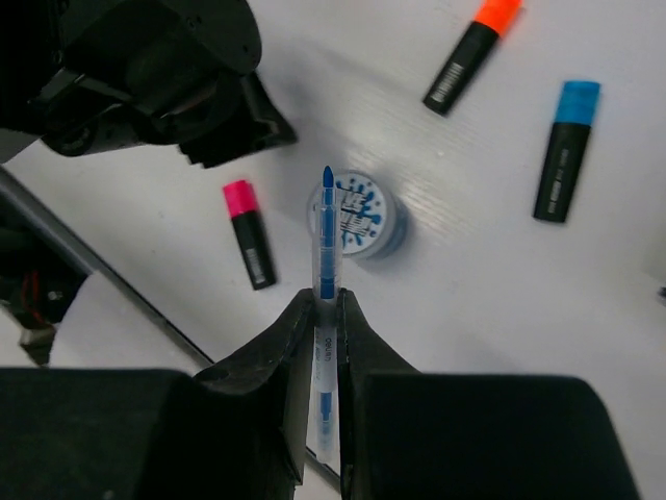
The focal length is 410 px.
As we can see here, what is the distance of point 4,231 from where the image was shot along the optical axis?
45.0 centimetres

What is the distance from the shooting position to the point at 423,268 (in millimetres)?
342

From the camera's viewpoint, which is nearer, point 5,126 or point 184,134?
point 5,126

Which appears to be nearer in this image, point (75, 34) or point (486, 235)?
point (75, 34)

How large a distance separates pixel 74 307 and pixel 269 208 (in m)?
0.260

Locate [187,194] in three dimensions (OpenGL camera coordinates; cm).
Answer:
(-15.9, 5.4, -42.1)

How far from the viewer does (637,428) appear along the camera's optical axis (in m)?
0.288

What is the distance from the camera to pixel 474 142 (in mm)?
334

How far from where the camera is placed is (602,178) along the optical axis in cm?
30.3

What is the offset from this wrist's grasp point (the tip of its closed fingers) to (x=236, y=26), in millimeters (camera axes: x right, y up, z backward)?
(-41, 117, -31)

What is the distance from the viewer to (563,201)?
30.1cm

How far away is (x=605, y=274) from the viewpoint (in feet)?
0.982

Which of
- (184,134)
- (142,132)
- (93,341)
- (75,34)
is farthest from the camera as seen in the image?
(93,341)

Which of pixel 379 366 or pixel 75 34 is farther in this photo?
pixel 75 34

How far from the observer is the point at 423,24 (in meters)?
0.352

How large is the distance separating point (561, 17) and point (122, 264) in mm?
476

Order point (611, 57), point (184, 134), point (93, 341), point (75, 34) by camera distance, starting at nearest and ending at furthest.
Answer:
point (75, 34)
point (184, 134)
point (611, 57)
point (93, 341)

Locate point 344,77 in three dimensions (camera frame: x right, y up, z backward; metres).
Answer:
(0.003, 0.155, -0.373)

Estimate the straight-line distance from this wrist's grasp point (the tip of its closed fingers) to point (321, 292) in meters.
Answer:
0.019

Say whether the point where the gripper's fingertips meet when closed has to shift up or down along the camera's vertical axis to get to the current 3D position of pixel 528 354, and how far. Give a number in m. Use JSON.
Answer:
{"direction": "down", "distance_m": 0.064}

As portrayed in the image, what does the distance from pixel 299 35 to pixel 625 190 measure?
31.1cm

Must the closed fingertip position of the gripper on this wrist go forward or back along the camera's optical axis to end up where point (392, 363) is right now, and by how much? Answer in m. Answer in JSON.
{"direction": "back", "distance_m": 0.067}

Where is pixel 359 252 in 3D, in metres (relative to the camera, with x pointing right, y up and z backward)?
(0.012, -0.004, -0.289)

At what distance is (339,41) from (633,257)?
0.303 metres

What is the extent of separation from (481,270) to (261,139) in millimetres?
198

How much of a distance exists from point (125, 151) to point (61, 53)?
322 mm

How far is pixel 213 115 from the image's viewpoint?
25.0cm
